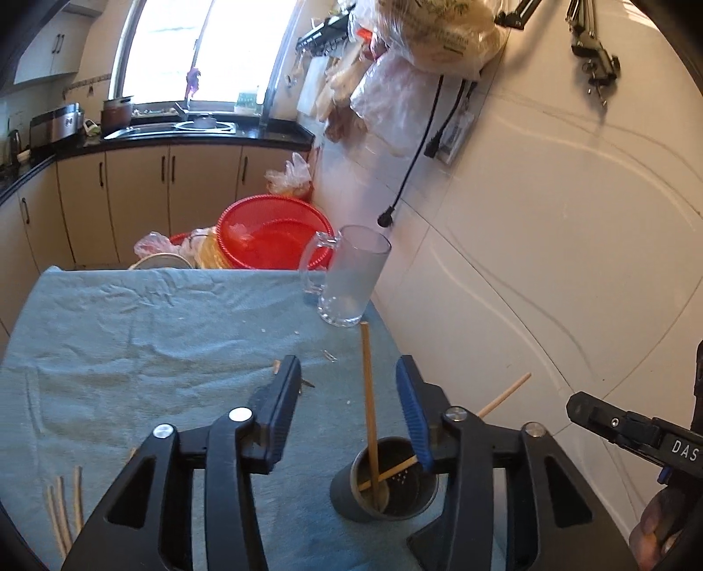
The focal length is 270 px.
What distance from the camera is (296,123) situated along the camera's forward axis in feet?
4.776

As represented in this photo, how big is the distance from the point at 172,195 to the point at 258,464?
1.434m

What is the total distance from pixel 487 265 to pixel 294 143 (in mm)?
1130

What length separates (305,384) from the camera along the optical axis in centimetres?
34.4

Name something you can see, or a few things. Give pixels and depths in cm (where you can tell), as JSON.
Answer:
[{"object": "blue cloth", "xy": [145, 346], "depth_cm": 29.1}, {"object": "loose chopsticks", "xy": [61, 512]}, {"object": "dark holder cup", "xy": [386, 487]}, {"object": "slanted chopstick", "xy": [505, 393], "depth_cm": 18.2}]

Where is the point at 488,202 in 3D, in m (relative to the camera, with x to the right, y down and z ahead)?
(0.235, -0.152, 0.392)

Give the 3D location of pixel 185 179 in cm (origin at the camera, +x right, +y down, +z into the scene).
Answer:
(-79.9, -55.3, 105.9)

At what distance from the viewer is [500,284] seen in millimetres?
383

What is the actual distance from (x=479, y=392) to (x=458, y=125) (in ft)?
1.623

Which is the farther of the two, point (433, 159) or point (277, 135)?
point (277, 135)

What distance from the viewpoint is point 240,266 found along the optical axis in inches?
24.13

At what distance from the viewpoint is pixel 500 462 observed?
2.50 inches

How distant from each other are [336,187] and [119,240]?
4.087 ft

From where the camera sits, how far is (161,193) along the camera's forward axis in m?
1.042

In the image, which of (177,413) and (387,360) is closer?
(177,413)

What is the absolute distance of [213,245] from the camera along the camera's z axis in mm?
663

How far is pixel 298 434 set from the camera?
0.287 metres

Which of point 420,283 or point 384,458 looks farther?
point 420,283
